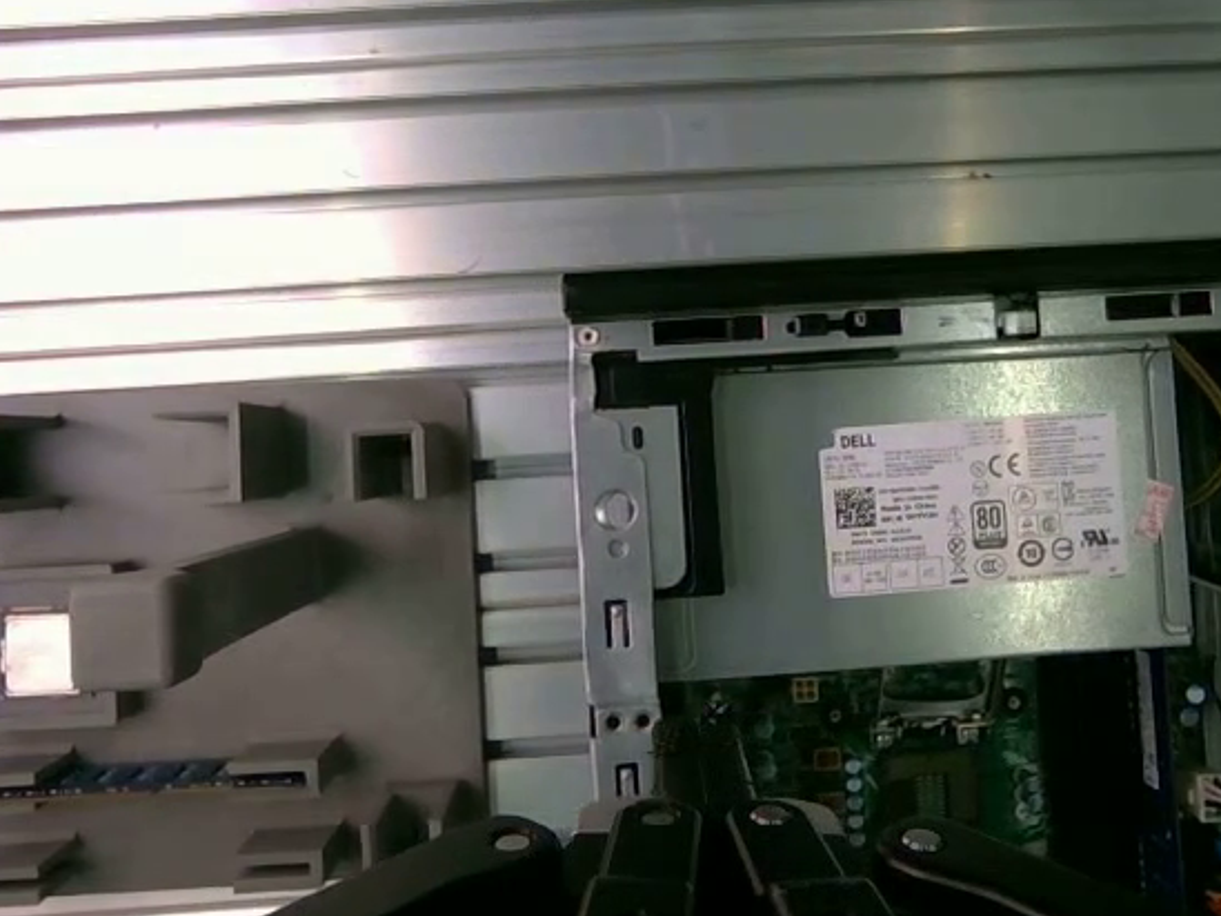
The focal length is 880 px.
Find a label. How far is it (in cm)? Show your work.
Location: (944, 503)
Edges: (823, 514), (1120, 490)
Size in the image = sqrt((1120 - 823)^2 + (514 - 490)^2) = 298 px
True size ≈ 7.7 cm
Depth = focal length * true size / size in the image = 880 * 7.7 / 298 = 22.7 cm
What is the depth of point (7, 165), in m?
0.379
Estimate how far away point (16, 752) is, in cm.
36.0
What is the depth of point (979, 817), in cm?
35.9
